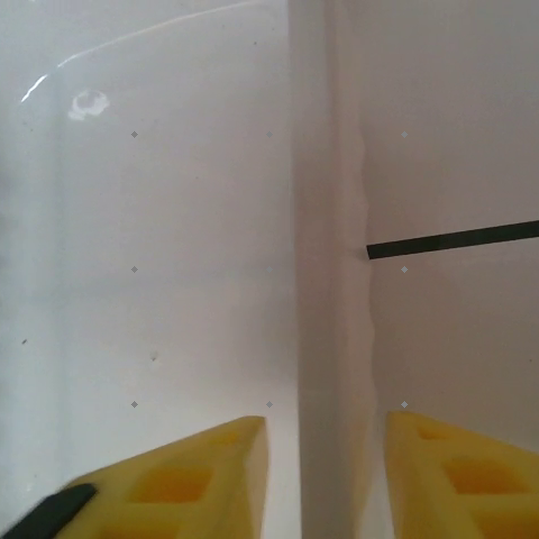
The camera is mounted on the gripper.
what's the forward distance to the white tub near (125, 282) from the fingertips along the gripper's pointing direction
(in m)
0.060 metres
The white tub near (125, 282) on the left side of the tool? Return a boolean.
true
